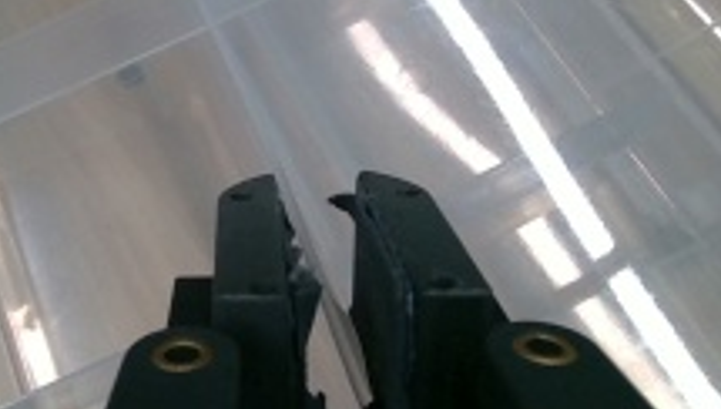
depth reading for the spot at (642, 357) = 10.9 inches
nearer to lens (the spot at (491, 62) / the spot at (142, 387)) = the spot at (142, 387)
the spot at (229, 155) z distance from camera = 12.6 inches
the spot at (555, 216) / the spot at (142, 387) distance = 9.8 inches
